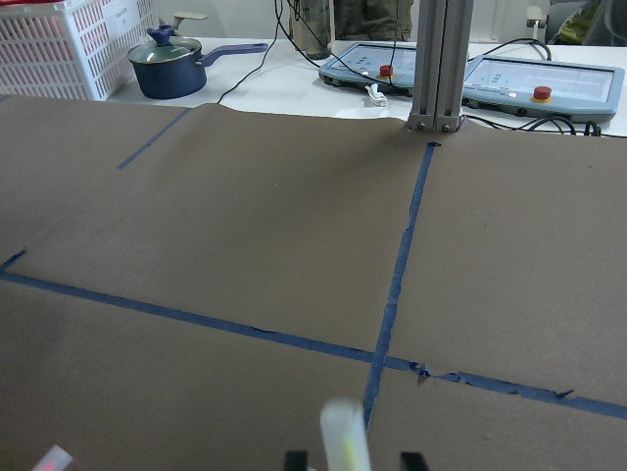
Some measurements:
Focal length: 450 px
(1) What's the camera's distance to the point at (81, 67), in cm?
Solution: 95.3 cm
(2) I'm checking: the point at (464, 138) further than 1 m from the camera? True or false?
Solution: false
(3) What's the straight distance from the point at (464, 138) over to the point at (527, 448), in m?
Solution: 0.415 m
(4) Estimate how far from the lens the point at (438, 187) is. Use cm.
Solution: 52.4 cm
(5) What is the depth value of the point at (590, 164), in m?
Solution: 0.537 m
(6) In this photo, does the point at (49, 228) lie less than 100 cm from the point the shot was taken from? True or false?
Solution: true
